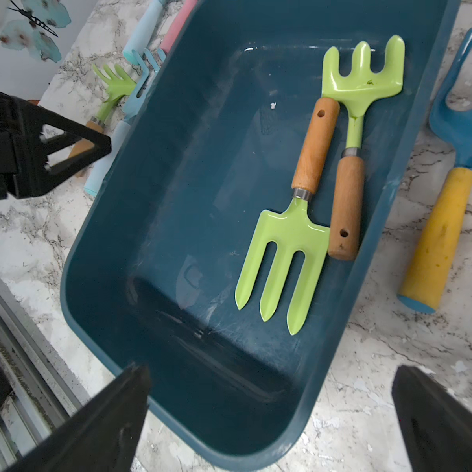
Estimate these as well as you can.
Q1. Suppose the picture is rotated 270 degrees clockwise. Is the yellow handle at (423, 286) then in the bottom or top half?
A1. top

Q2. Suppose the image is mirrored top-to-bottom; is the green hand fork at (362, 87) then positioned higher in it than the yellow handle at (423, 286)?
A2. no

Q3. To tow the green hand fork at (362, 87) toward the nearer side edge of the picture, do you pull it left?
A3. no

